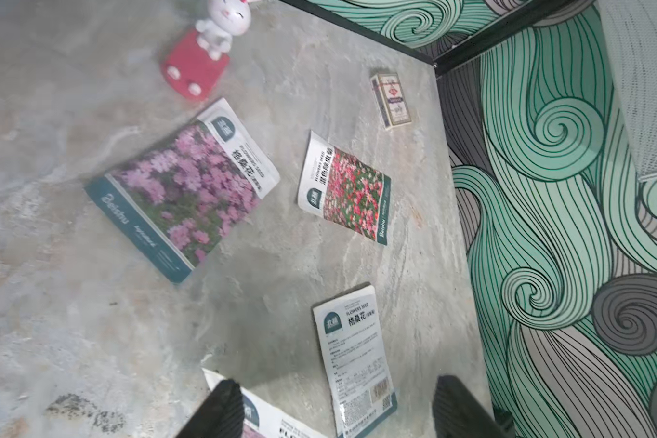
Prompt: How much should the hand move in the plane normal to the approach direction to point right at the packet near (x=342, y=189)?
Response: 0.7 cm right / 10.8 cm down.

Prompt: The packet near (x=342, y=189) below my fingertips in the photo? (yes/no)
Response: No.

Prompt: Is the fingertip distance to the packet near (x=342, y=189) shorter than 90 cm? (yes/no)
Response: Yes.

